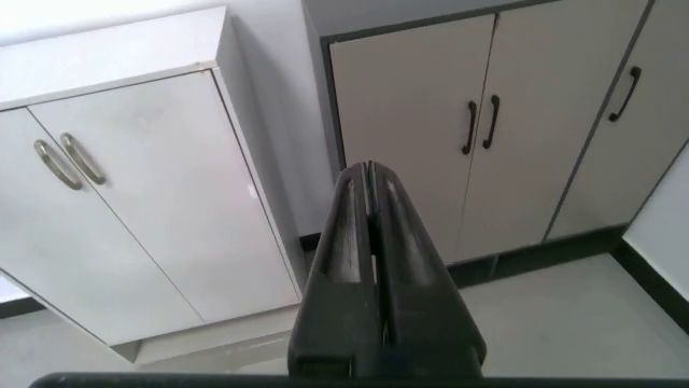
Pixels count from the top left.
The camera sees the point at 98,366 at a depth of 41.3 inches.
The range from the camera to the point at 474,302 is 45.5 inches.
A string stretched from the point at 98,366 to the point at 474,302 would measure 46.5 inches.
